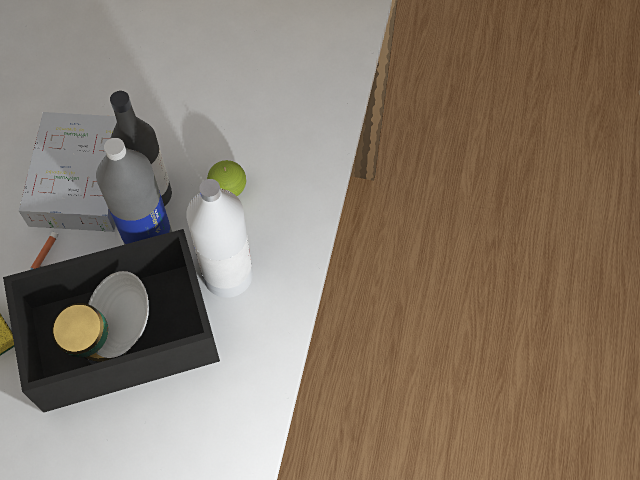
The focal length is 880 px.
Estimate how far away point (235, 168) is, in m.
1.59
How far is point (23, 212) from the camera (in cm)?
154.8
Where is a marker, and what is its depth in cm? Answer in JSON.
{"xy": [44, 250], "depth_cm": 156.4}
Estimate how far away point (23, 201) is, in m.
1.55
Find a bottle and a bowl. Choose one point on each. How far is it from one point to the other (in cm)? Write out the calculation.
Bottle: at (131, 193), depth ≈ 136.1 cm
Bowl: at (121, 311), depth ≈ 146.5 cm
Gap across the image ≈ 19.5 cm
Depth gap = 146.5 - 136.1 = 10.4 cm
Total distance = sqrt(gap across the image^2 + depth gap^2) = sqrt(19.5^2 + 10.4^2) = 22.1 cm
